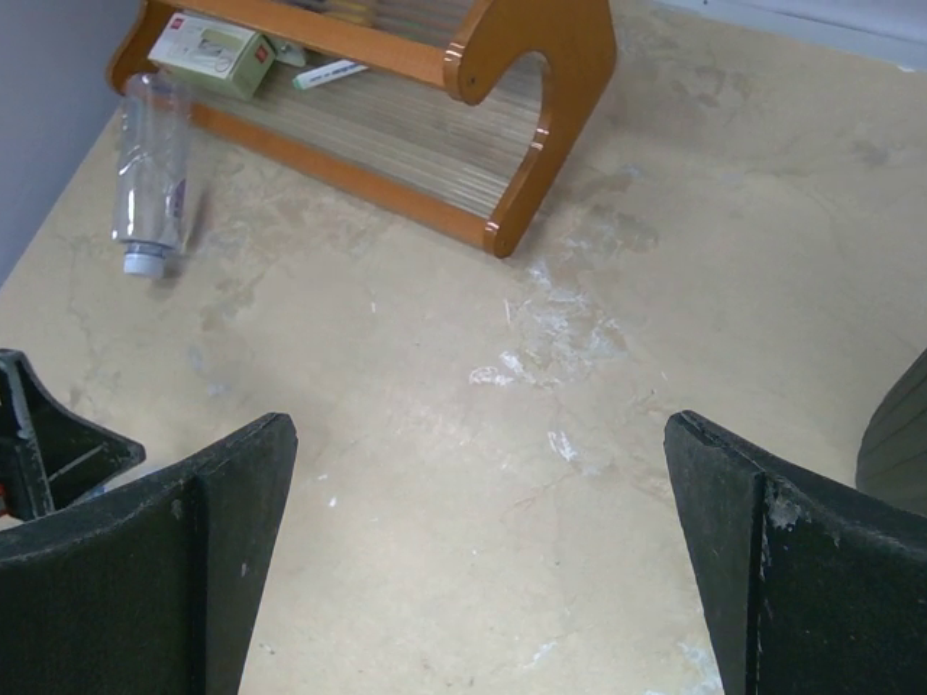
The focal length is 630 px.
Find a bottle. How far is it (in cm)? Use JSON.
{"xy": [155, 122], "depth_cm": 56.8}
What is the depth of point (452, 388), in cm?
47.1
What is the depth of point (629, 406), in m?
0.427
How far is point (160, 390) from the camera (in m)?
0.559
